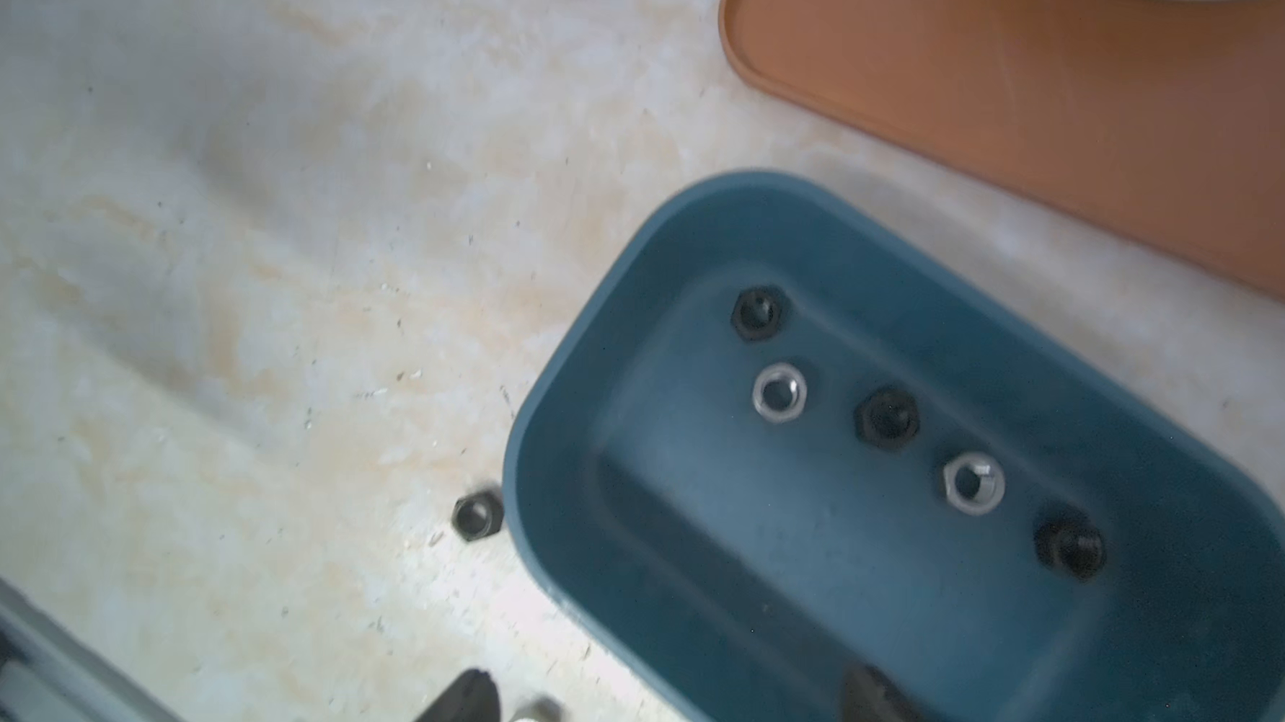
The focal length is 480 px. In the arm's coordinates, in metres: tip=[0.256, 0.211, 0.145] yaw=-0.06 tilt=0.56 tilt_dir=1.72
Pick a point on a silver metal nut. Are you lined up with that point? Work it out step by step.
Silver metal nut: pixel (976, 501)
Spot straight below the gripper: (711, 540)
Offset right in the image: about 0.113 m
Offset up in the image: about 0.021 m
Image right, in the arm's axes = (cos(yaw), sin(yaw)) = (cos(-0.06), sin(-0.06)) = (0.998, -0.060)
Image up, in the arm's axes = (-sin(yaw), cos(yaw)) = (0.060, 0.998)
Move = offset right * image right + offset up * image up = 0.113 * (0.998, -0.060) + 0.021 * (0.060, 0.998) = (0.114, 0.014) m
New position = tip + move = (0.256, 0.211) + (0.114, 0.014) = (0.370, 0.225) m
Length of the move = sqrt(0.114^2 + 0.014^2) = 0.115 m
Lined up (within 0.02 m)? 0.115 >= 0.02, so no
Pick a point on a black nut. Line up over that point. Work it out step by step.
Black nut: pixel (885, 416)
Spot straight below the gripper: (711, 540)
Offset right in the image: about 0.076 m
Offset up in the image: about 0.055 m
Image right, in the arm's axes = (cos(yaw), sin(yaw)) = (cos(-0.06), sin(-0.06)) = (0.998, -0.060)
Image up, in the arm's axes = (-sin(yaw), cos(yaw)) = (0.060, 0.998)
Move = offset right * image right + offset up * image up = 0.076 * (0.998, -0.060) + 0.055 * (0.060, 0.998) = (0.079, 0.050) m
New position = tip + move = (0.256, 0.211) + (0.079, 0.050) = (0.335, 0.261) m
Length of the move = sqrt(0.079^2 + 0.050^2) = 0.093 m
Lined up before moving (within 0.02 m)? 0.093 >= 0.02, so no
